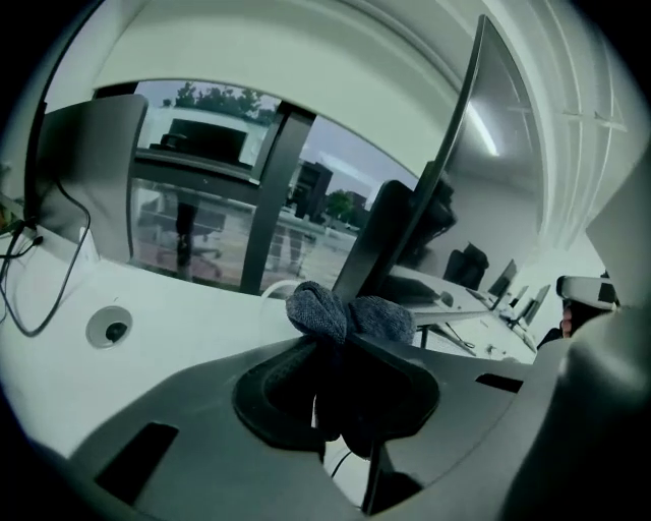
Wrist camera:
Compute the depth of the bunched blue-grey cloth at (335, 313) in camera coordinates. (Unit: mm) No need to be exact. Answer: 98 mm.
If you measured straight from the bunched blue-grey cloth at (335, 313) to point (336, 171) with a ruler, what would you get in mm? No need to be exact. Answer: 488 mm.
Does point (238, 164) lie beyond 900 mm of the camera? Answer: No.
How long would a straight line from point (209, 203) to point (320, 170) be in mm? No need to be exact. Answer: 395 mm.
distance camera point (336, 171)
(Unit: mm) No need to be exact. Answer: 463 mm.
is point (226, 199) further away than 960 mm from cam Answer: No.
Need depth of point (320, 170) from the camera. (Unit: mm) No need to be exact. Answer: 453 mm.
